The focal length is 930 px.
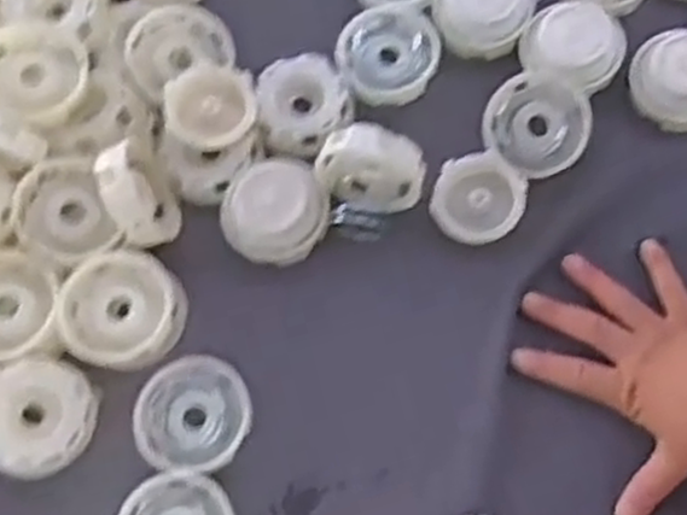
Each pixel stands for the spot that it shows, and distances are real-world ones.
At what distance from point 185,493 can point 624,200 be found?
0.966 ft

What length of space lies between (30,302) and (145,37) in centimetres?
17.1

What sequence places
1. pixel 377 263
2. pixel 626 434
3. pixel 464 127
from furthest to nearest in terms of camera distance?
pixel 464 127 → pixel 377 263 → pixel 626 434

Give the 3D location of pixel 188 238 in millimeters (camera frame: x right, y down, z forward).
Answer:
(-90, -11, 566)

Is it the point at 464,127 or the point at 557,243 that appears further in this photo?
the point at 464,127

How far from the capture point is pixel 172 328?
0.538 meters

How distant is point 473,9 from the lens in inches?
22.22

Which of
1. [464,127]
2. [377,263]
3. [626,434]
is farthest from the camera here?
[464,127]

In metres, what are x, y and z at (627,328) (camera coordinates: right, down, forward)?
(0.157, 0.040, 0.503)

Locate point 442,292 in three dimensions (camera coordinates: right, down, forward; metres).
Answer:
(0.057, 0.020, 0.524)

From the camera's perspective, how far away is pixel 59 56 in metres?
0.570

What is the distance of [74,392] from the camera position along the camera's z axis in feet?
1.691

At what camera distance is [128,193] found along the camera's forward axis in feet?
1.736

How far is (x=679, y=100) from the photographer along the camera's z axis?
0.517 m

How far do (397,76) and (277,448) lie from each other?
23.3cm

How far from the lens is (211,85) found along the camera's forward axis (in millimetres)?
555

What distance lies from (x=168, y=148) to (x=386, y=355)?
179 mm

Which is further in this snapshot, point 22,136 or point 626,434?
point 22,136

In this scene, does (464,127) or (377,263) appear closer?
(377,263)

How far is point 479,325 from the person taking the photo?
1.690ft

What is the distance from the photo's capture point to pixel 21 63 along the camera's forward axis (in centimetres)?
56.4

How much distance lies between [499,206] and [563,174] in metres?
0.042

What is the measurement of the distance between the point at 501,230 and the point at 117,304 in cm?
21.8
